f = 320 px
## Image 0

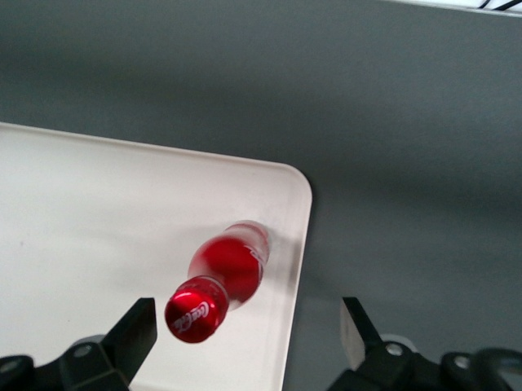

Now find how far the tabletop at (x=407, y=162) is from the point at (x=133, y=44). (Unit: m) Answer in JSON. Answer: {"answer_m": 0.322}
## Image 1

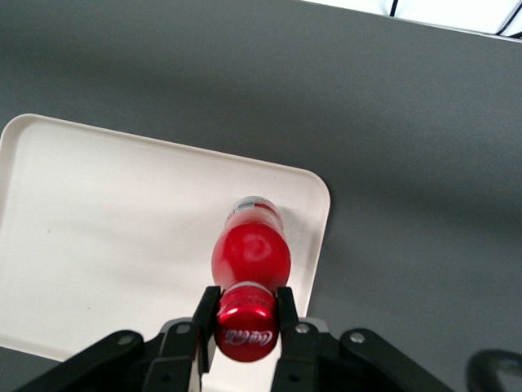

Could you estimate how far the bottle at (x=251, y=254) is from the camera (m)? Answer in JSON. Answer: {"answer_m": 0.170}
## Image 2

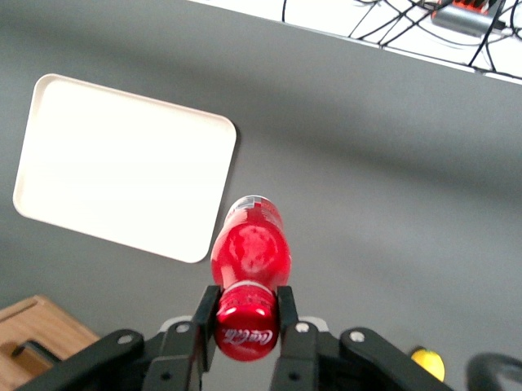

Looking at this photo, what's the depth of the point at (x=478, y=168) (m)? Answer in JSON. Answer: {"answer_m": 0.539}
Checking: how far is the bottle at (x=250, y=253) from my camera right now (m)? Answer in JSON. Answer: {"answer_m": 0.169}
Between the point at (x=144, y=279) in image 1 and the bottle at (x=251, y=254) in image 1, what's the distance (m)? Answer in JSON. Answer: {"answer_m": 0.236}
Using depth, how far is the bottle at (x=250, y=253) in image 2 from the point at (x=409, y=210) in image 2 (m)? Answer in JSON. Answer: {"answer_m": 0.461}
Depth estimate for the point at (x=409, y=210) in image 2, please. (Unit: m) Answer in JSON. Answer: {"answer_m": 0.549}
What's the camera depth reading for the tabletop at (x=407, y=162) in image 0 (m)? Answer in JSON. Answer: {"answer_m": 0.329}
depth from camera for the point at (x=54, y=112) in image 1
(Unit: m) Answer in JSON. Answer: {"answer_m": 0.364}
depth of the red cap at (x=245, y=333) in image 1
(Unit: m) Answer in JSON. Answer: {"answer_m": 0.121}
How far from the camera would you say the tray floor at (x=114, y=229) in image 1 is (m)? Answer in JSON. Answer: {"answer_m": 0.359}
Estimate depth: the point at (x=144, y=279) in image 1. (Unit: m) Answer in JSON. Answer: {"answer_m": 0.357}
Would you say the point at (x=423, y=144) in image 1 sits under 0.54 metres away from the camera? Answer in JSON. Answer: {"answer": true}
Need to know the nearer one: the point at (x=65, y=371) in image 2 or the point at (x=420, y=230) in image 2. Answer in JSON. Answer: {"answer": "point at (x=65, y=371) in image 2"}
